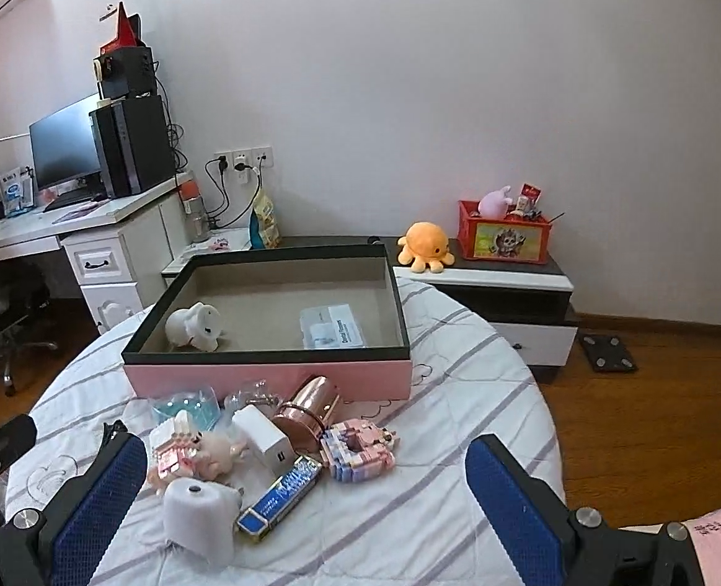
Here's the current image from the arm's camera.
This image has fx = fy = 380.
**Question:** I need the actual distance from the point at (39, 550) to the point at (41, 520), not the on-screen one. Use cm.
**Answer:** 0.8 centimetres

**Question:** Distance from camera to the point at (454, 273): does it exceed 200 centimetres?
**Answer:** Nope

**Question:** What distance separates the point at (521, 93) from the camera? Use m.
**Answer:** Roughly 1.227 metres.

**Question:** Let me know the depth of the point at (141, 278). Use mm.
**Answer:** Somewhere near 1158 millimetres.

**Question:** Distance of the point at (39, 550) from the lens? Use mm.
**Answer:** The point at (39, 550) sits about 42 millimetres away.

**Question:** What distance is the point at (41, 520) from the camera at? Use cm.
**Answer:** It's about 4.8 centimetres away.

